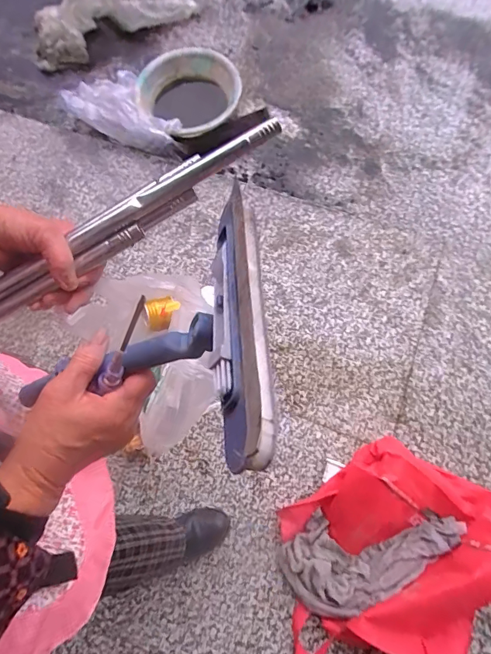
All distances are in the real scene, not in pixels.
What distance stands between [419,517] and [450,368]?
0.37 m

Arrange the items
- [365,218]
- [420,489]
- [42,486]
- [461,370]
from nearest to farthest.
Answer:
[42,486] < [420,489] < [461,370] < [365,218]

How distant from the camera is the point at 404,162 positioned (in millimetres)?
1322

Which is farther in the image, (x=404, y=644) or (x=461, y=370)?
(x=461, y=370)

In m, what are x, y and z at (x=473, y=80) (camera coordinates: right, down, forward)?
(0.803, -0.873, 1.445)

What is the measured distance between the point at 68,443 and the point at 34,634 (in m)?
0.29

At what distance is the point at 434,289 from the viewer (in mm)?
1166

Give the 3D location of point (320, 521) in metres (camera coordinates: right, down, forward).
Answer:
(0.171, 0.446, 1.005)

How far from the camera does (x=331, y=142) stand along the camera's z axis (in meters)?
1.32

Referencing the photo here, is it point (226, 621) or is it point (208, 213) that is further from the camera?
point (208, 213)

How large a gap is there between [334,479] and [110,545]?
0.54 m

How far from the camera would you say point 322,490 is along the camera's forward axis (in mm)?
987

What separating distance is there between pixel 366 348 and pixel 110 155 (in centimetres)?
96.6

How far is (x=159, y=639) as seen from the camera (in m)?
0.99

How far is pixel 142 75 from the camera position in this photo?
1.32 m

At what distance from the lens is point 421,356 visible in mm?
1119

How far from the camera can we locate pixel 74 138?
128.6cm

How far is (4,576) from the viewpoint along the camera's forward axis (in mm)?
291

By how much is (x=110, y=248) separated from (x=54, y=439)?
17.4cm

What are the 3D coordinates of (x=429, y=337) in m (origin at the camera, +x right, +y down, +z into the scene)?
(0.488, 0.025, 1.131)

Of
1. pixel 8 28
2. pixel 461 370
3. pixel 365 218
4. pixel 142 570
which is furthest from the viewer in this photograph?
pixel 8 28

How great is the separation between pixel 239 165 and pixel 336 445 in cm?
86.9

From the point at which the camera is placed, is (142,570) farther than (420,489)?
No
